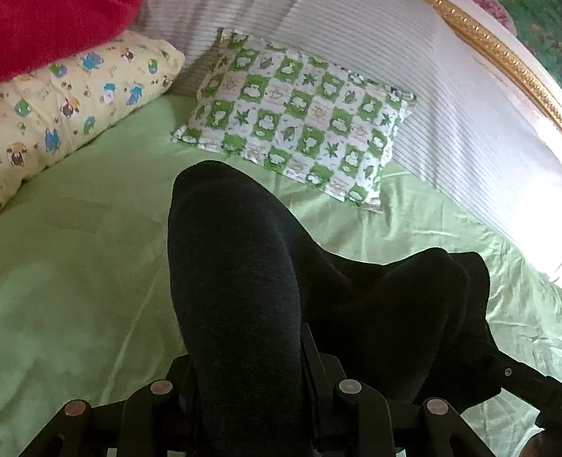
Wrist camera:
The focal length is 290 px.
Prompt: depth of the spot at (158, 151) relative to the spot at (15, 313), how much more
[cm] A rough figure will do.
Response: 23

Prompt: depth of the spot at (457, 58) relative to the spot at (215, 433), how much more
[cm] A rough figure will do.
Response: 35

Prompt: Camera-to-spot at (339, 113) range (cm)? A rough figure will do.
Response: 43

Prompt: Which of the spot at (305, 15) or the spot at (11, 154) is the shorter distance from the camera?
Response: spot at (11, 154)

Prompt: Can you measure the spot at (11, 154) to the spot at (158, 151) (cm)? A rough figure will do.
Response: 21

